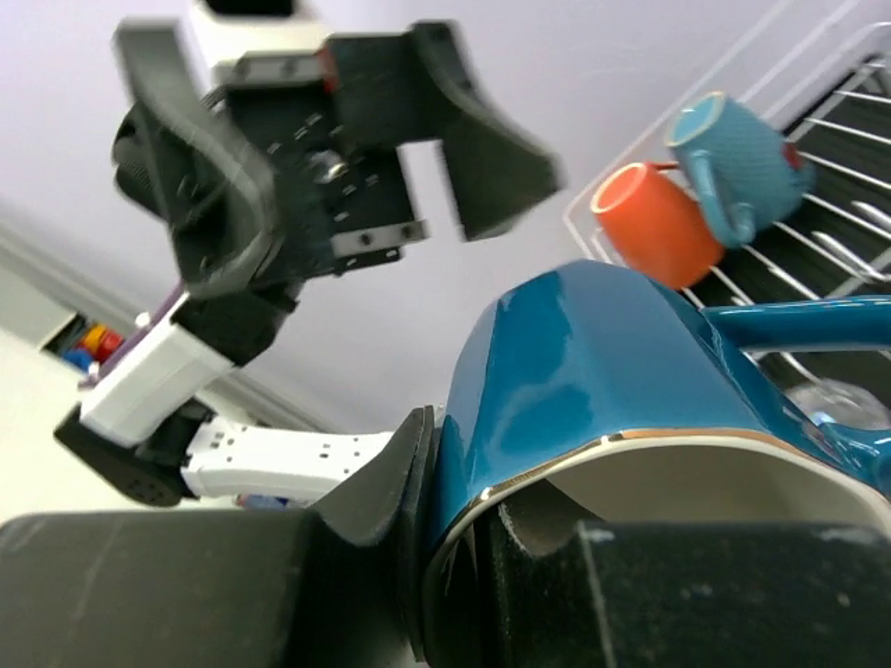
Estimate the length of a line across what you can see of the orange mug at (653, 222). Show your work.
Actual size: about 12.0 cm
Opposite edges: (616, 172), (697, 280)
Size in pixels = sqrt((697 - 616)^2 + (280 - 172)^2) = 135 px
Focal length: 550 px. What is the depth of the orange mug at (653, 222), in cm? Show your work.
Depth = focal length * actual size / size in pixels = 550 * 12.0 / 135 = 48.9 cm
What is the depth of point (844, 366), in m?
0.33
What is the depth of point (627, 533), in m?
0.03
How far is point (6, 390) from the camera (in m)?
2.38
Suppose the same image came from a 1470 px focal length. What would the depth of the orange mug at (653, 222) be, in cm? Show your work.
Depth = focal length * actual size / size in pixels = 1470 * 12.0 / 135 = 130.7 cm
